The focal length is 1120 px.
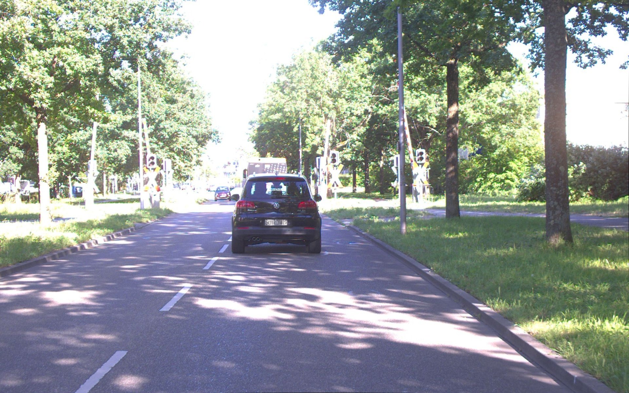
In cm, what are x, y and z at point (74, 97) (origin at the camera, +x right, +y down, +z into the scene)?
(-768, -305, 3633)

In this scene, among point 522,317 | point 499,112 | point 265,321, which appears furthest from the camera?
point 499,112

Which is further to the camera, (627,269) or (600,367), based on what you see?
(627,269)

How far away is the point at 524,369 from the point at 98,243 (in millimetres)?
20302

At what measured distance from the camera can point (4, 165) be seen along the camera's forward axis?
68815 millimetres

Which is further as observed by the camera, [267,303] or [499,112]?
[499,112]

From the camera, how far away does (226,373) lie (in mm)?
8831

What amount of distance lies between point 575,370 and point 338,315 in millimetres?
4411

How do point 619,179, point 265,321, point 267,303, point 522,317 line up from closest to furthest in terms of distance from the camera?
point 522,317 < point 265,321 < point 267,303 < point 619,179

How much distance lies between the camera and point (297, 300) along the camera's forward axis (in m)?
14.2

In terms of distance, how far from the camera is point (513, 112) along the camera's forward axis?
223ft

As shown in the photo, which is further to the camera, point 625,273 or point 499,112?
point 499,112

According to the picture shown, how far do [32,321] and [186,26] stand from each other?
80.2ft

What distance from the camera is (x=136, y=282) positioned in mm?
17142

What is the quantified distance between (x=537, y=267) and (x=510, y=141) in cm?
6104

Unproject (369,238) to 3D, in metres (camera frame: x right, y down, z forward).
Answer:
(1.45, 1.16, 28.67)

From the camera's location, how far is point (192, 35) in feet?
122

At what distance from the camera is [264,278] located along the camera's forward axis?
56.9 feet

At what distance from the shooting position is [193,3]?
3654cm

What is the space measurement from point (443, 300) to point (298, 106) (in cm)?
5799

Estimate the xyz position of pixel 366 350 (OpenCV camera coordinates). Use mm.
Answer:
(491, 1418, 10142)

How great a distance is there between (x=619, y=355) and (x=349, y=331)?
3.44 meters

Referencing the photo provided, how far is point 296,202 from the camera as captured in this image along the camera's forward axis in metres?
21.9
